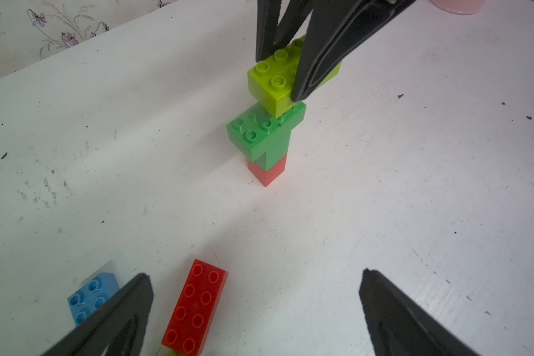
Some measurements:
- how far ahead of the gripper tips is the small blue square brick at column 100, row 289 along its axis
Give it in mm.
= 62
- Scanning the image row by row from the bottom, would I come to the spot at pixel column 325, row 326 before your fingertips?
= yes
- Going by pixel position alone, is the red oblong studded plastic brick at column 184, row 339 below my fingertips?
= yes
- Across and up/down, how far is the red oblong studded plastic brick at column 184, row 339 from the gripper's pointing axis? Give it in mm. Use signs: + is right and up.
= -61, -114
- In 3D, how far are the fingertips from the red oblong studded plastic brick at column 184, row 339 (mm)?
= 134
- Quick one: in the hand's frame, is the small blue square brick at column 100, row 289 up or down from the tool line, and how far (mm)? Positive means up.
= -97
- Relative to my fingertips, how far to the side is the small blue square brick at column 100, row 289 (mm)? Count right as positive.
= -143
